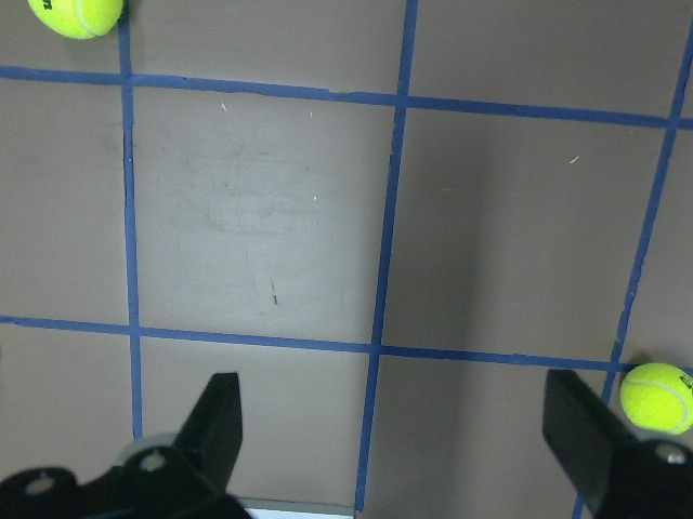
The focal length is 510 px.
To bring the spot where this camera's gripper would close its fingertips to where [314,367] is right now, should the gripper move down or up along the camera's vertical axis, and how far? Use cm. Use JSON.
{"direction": "down", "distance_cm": 7.2}

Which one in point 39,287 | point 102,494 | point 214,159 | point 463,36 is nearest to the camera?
point 102,494

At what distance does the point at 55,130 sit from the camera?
448mm

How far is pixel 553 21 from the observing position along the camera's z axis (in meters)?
0.420

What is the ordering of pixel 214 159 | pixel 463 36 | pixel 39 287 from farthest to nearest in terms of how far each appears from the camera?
pixel 39 287, pixel 214 159, pixel 463 36

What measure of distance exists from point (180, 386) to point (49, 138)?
264mm

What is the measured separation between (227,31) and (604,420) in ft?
1.371

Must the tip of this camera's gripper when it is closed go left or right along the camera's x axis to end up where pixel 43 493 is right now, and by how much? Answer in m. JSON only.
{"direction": "left", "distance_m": 0.067}

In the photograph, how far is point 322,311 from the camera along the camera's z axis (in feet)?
1.619

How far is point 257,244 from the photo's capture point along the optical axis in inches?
18.72

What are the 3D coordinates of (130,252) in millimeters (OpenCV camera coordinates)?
(-212, -5, 478)

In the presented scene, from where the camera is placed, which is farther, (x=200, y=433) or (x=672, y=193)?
(x=672, y=193)

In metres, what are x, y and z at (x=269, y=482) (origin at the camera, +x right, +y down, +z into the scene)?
(-0.094, 0.244, 0.548)

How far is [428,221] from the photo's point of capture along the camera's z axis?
46.8 centimetres

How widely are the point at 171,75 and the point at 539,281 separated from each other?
382 millimetres

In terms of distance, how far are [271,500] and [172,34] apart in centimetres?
47.7

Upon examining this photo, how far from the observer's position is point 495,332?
49.8 cm

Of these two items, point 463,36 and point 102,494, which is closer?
point 102,494

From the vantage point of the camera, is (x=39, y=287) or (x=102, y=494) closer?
(x=102, y=494)

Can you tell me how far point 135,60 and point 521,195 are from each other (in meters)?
0.357

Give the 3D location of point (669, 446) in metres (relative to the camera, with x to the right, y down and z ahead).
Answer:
(0.062, 0.037, 0.099)

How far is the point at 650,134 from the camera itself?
44.5 centimetres

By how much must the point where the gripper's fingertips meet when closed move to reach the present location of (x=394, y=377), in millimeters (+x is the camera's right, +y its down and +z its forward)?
(28, 83, 353)

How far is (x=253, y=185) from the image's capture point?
1.509 feet

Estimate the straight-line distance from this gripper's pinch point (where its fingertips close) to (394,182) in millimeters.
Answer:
318

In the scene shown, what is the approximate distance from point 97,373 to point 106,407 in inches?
1.53

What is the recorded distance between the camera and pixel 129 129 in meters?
0.447
